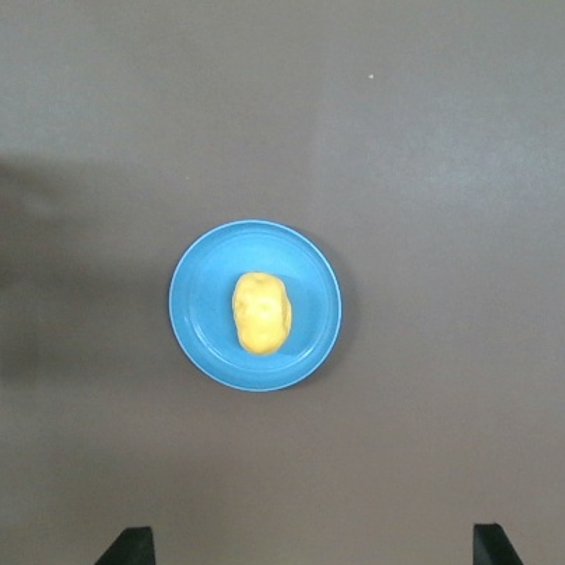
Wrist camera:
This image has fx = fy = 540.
**so is the potato left of the tool tip or what
Answer yes or no.**
yes

**As viewed from the wrist camera, by how much is the potato above or below the gripper's line in millimetres?**
up 36

**Camera distance of the potato in millimetres? Digits only.**
586

